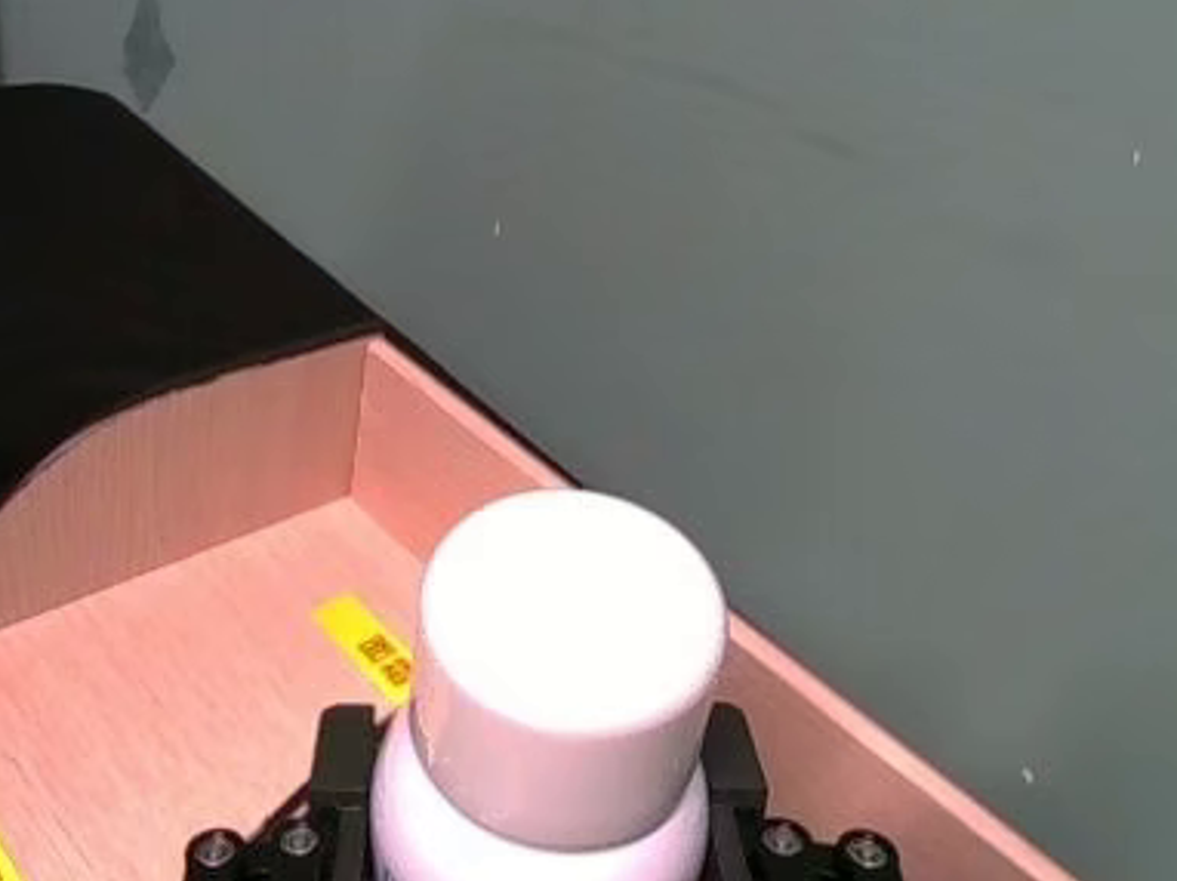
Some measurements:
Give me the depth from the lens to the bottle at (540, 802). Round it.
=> 0.13 m.
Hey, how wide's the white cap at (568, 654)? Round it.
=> 0.03 m.
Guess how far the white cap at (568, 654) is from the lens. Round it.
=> 0.13 m.
